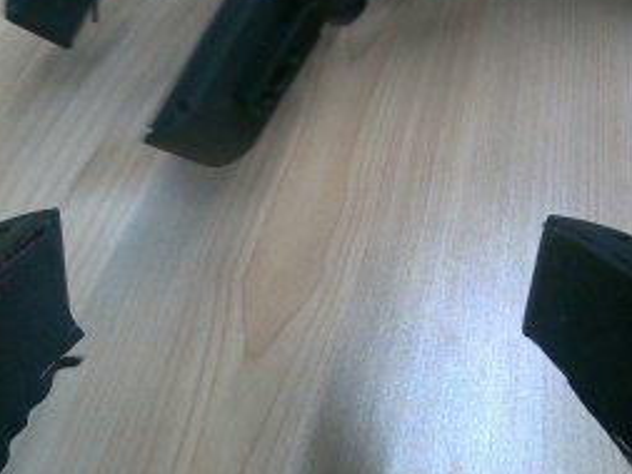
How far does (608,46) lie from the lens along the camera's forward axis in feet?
0.784

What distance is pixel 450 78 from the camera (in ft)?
0.722

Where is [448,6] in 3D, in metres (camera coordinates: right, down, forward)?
(0.057, -0.101, 0.242)

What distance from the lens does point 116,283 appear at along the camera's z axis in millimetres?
160

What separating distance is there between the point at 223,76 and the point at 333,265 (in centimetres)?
8.0

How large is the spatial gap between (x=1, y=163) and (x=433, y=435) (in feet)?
0.534

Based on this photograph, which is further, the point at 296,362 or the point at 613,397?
the point at 296,362

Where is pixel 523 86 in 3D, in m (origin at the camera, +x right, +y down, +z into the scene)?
(0.080, -0.059, 0.222)

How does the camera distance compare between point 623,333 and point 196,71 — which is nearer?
point 623,333

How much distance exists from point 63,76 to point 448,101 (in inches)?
5.87

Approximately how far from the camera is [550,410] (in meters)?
0.158

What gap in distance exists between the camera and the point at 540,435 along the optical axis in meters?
0.154

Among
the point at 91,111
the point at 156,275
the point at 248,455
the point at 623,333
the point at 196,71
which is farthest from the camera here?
the point at 91,111

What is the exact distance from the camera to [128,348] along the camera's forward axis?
0.150 m

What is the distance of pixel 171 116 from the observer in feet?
0.352

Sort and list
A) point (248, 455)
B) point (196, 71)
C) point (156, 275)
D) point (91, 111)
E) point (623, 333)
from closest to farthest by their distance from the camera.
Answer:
point (623, 333) < point (196, 71) < point (248, 455) < point (156, 275) < point (91, 111)

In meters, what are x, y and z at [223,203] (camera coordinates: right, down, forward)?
(-0.031, -0.011, 0.179)

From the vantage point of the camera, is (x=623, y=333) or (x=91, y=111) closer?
(x=623, y=333)

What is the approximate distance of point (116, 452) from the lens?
0.136 meters

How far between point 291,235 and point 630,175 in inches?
4.84

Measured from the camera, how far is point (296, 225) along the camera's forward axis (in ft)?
0.583

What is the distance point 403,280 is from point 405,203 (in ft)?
0.096

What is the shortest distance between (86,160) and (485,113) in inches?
5.83
